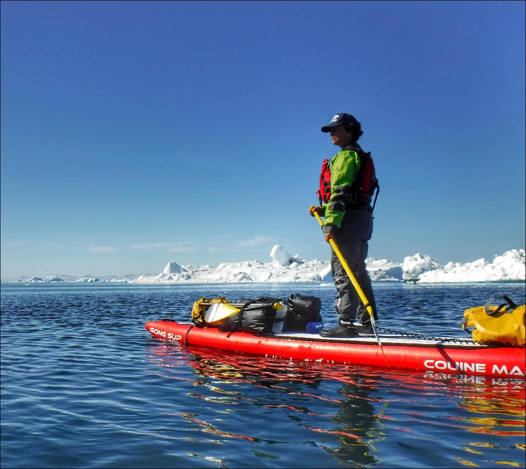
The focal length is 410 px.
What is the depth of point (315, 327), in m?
8.773
